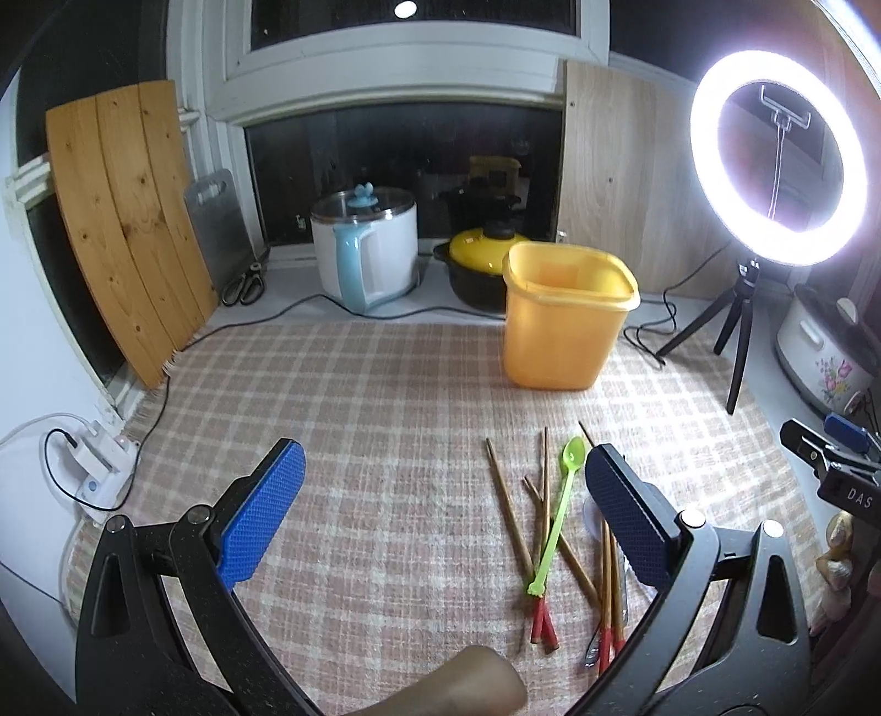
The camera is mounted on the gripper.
Q1. In the real world, how wide is the white kettle seen at x=366, y=251 in centimetres? Just the number.
A1. 16

Q2. In the actual world, the yellow-lidded pot seen at x=479, y=265 is how far from the white kettle seen at x=366, y=251 in centimetres? Just the number.
A2. 16

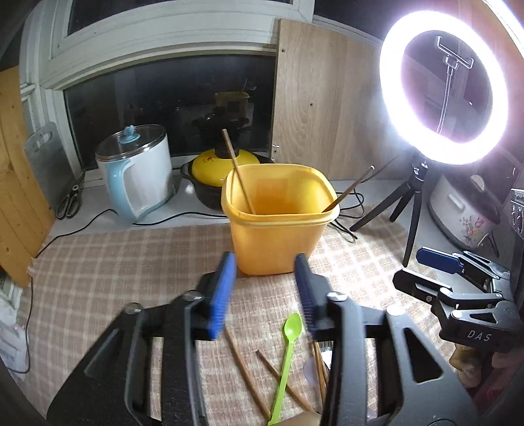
Q3. In the real world, how wide is the yellow plastic container seen at x=278, y=229 in centimetres? Just the number.
A3. 12

Q4. In the actual world, the yellow plastic container seen at x=278, y=229 is how far from the black tripod seen at x=415, y=212 in centimetres? Just the number.
A4. 28

